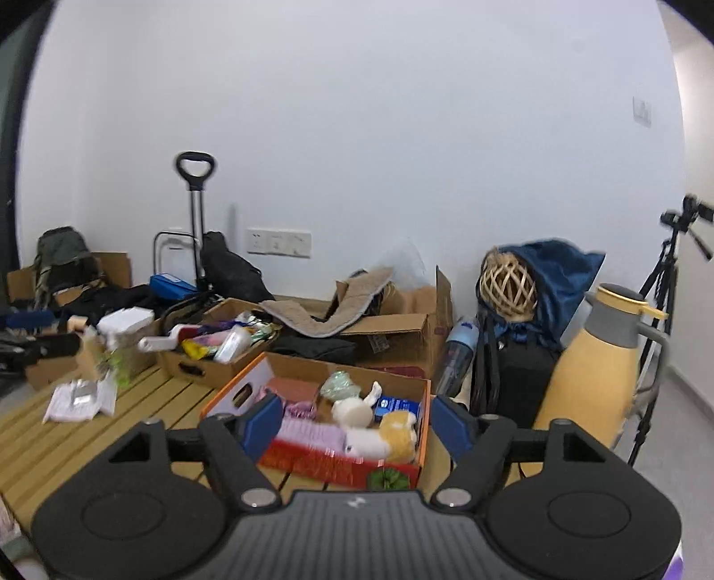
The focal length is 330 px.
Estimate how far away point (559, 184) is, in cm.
85.9
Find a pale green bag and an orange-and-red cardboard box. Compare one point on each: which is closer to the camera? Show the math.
Pale green bag: pixel (339, 385), depth ≈ 58.1 cm
Orange-and-red cardboard box: pixel (330, 464), depth ≈ 41.2 cm
Compare the depths: 41.2 < 58.1
Answer: orange-and-red cardboard box
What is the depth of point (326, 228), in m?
1.097
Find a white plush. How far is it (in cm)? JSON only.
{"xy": [354, 411], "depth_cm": 52.1}
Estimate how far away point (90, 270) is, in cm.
123.6
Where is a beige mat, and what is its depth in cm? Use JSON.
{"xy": [347, 307], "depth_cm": 78.7}
